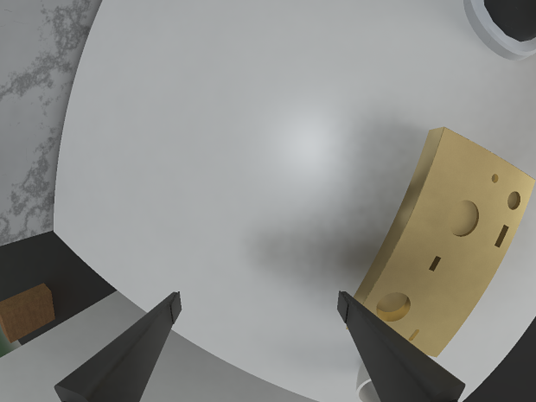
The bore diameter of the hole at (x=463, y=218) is 1 in.
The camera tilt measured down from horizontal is 71 degrees.
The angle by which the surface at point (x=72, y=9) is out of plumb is 0 degrees.
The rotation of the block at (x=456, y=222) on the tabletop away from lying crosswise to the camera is 70 degrees.
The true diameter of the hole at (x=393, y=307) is 1 in.
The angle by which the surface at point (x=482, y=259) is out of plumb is 90 degrees.
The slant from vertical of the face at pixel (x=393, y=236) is 0 degrees.
